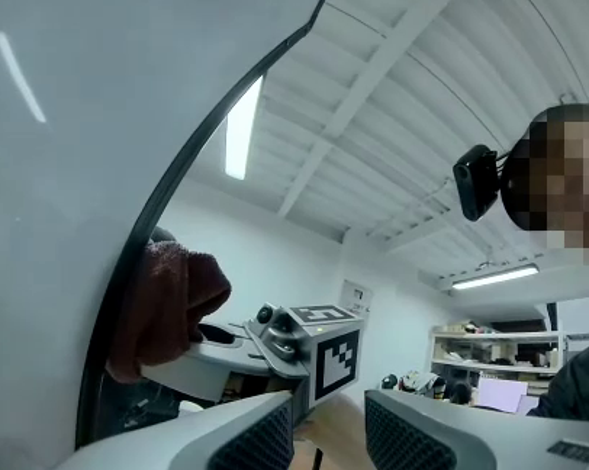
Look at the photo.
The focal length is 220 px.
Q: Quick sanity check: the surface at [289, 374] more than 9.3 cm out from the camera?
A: yes
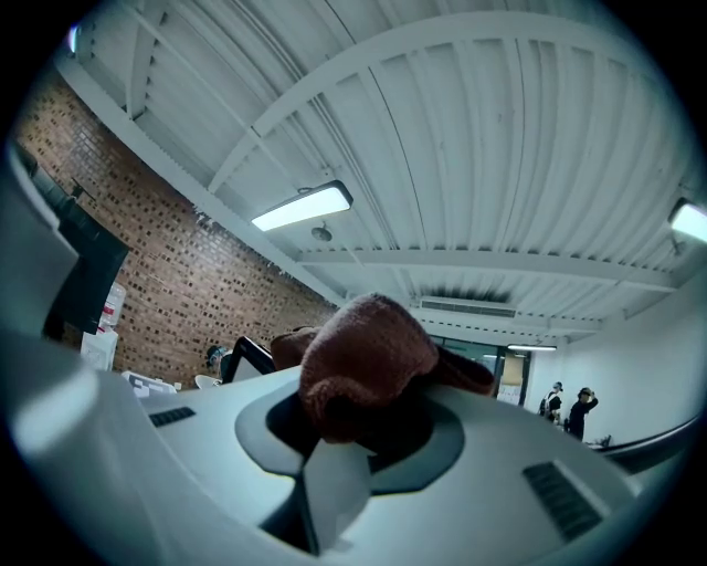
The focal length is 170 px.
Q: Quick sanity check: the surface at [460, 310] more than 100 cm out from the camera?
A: yes
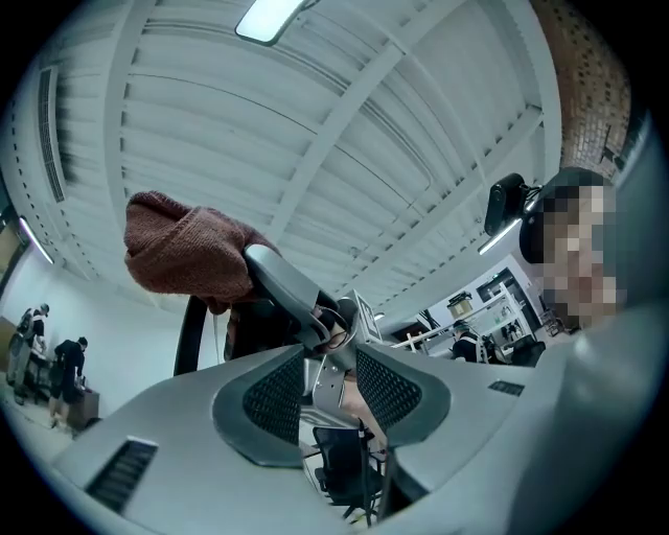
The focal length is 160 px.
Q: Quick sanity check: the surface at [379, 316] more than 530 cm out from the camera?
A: no
